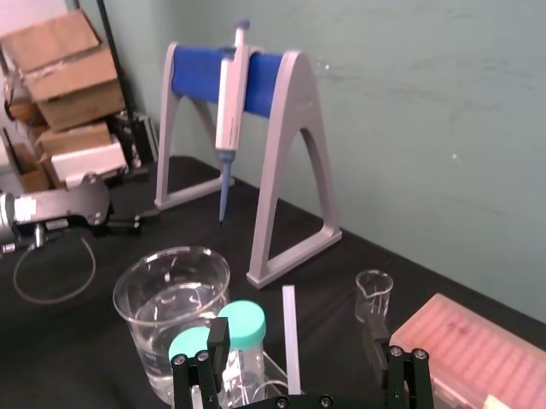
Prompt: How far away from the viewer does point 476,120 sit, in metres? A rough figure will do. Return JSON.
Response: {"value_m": 0.58}

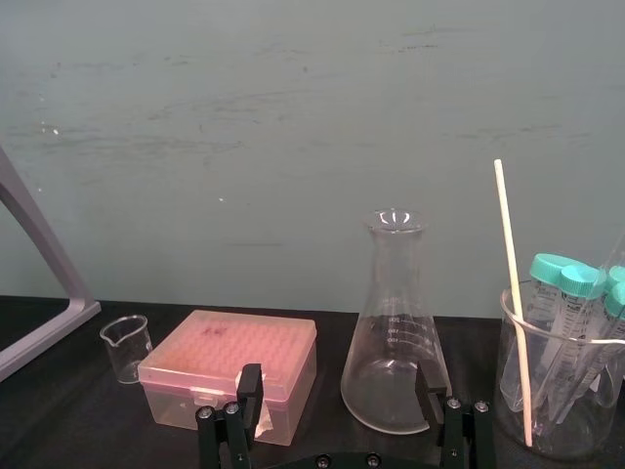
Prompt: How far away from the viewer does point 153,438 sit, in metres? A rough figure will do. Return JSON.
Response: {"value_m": 0.28}

